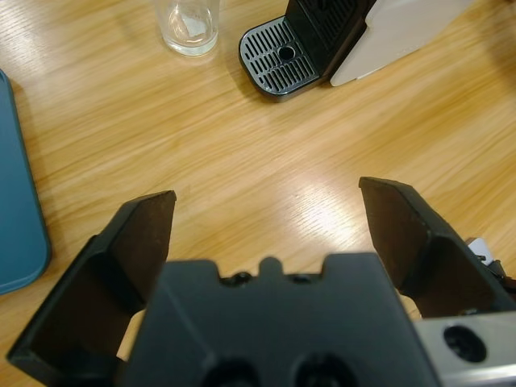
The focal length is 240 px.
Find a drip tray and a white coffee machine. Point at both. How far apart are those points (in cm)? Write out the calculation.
Drip tray: pixel (275, 60), depth ≈ 27.3 cm
White coffee machine: pixel (337, 40), depth ≈ 23.3 cm
Gap across the image ≈ 5.9 cm
Depth gap = 27.3 - 23.3 = 4.0 cm
Distance = sqrt(gap across the image^2 + depth gap^2) = sqrt(5.9^2 + 4.0^2) = 7.1 cm
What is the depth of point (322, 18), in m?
0.233
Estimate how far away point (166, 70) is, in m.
0.274
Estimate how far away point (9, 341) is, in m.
0.223
